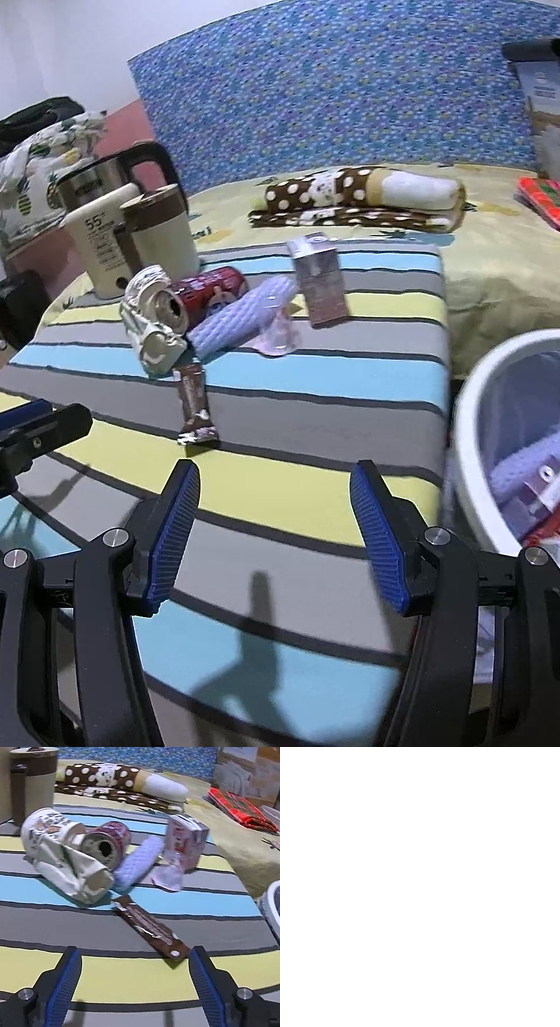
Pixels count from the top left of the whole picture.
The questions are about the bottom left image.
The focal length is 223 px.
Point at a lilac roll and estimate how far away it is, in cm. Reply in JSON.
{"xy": [139, 864], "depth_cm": 27.0}
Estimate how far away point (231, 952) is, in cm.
22.0
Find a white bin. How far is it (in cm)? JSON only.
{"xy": [276, 927], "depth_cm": 26.2}
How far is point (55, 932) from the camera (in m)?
0.199
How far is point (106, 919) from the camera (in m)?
0.226
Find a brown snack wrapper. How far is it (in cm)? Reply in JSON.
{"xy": [149, 925], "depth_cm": 21.6}
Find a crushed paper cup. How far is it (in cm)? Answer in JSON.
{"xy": [63, 855], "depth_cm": 22.3}
